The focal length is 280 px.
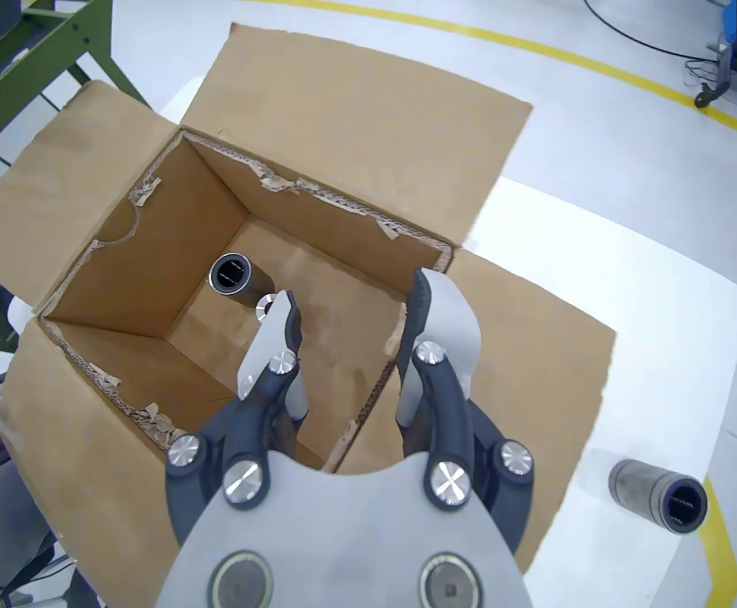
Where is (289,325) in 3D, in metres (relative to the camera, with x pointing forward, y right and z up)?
(0.105, -0.026, -0.012)

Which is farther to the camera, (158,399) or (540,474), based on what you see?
(158,399)

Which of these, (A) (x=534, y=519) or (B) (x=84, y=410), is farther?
(B) (x=84, y=410)

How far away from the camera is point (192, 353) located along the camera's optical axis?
1.183 feet

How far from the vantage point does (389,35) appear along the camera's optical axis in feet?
4.722

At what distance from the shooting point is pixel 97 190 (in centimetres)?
24.7

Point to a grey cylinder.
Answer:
[659,504]

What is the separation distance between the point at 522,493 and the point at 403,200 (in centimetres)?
18.8

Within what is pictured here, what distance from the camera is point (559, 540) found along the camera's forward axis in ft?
0.845

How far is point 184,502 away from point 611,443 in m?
0.406

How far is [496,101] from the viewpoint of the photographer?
0.199m

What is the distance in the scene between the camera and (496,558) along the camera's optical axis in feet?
0.156

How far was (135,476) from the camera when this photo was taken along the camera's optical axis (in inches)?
7.04

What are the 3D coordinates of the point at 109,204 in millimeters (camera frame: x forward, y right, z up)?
(248, -235, 87)

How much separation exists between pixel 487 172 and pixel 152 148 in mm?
312

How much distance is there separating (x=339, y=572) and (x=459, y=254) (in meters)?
0.186

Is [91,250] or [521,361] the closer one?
[521,361]

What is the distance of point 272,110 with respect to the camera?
0.242 meters
